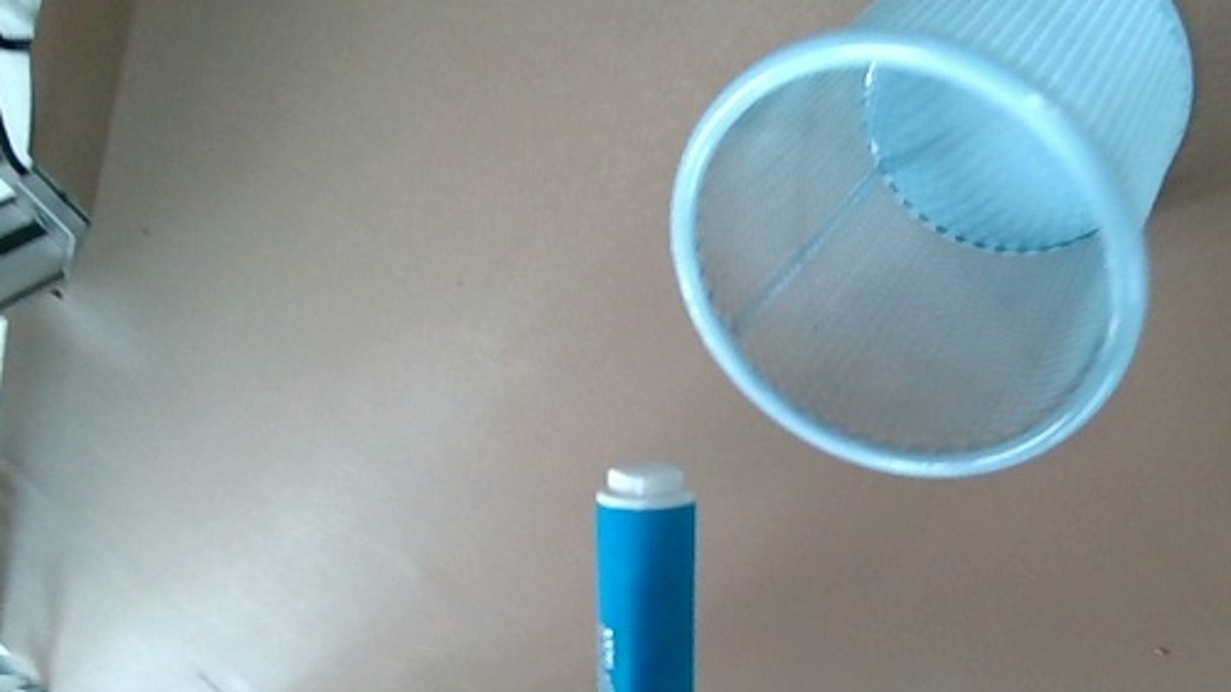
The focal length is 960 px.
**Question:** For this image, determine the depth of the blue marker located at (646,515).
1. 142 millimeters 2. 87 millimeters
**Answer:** 1.

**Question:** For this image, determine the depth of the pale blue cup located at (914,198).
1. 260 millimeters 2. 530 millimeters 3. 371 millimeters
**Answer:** 1.

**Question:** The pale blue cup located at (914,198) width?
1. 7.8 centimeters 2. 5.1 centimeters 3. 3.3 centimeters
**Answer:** 1.

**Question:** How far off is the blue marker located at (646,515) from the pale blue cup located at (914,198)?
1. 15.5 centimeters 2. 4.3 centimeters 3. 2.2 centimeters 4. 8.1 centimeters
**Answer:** 1.

